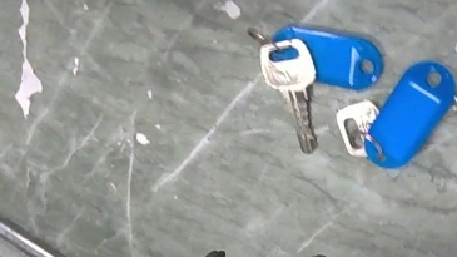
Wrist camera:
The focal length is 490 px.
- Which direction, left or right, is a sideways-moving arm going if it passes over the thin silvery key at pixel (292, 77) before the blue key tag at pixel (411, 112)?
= right
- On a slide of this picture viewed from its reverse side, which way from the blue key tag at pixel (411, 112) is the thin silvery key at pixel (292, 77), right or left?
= right
